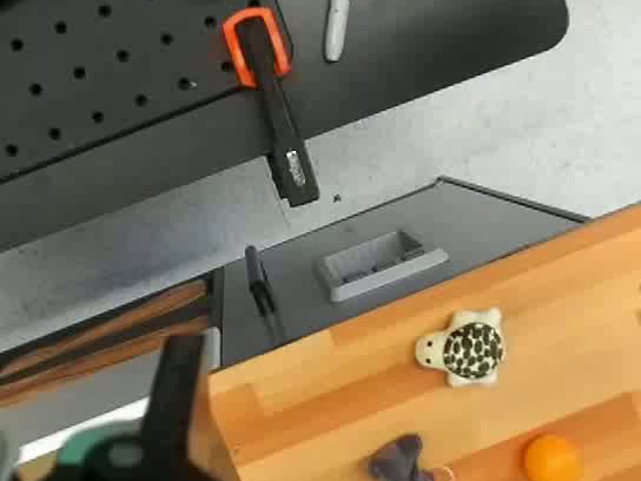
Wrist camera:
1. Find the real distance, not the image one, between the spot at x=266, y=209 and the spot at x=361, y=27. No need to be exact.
72 cm.
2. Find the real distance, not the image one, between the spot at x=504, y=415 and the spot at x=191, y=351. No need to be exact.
57 cm.
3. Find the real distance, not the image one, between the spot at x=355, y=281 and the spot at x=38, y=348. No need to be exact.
54 cm.
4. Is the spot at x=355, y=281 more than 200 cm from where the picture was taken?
Nope.
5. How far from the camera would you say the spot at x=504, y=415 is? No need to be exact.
68 cm.
